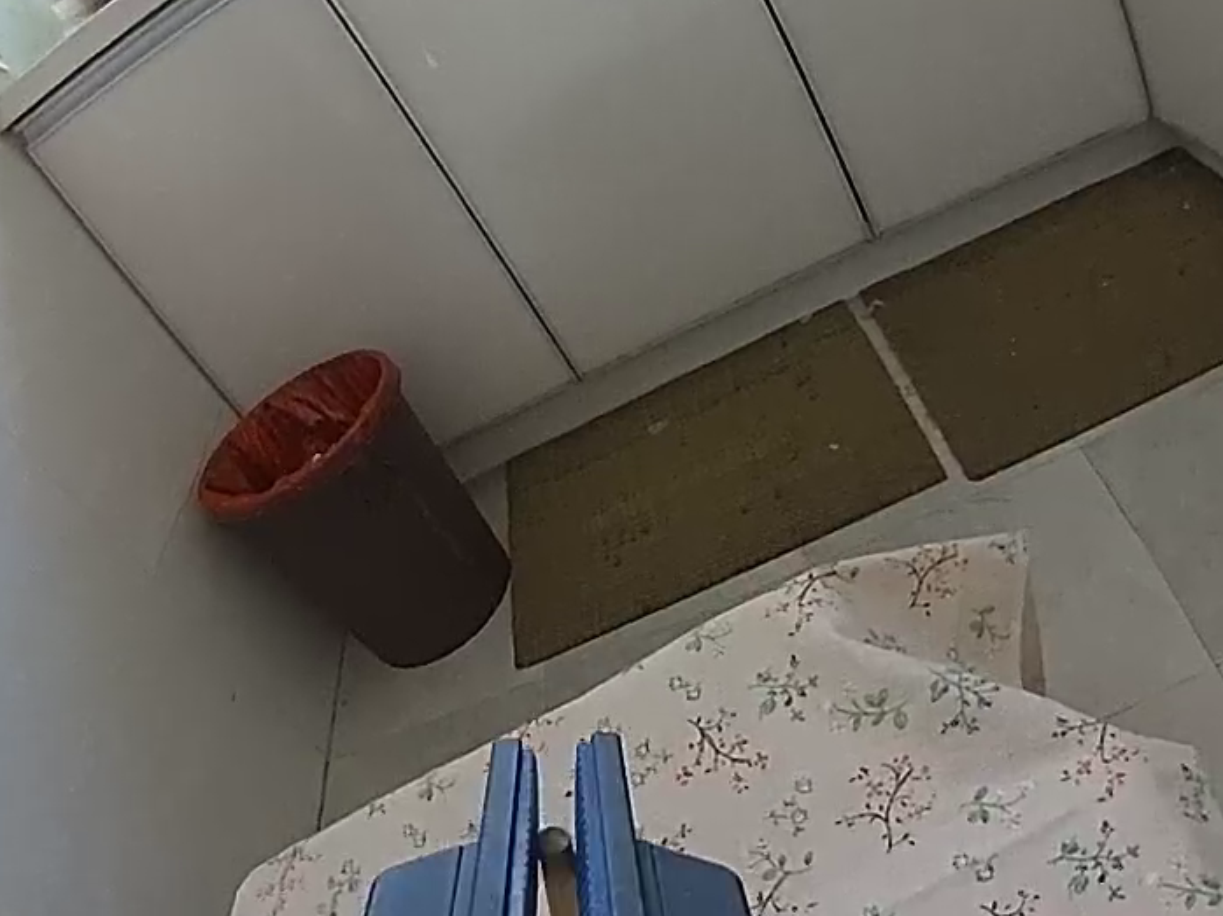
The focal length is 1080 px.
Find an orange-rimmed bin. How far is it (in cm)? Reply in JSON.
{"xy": [335, 480], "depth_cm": 107.1}
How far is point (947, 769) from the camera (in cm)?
52.9
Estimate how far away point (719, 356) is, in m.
1.361
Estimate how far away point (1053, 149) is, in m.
1.169
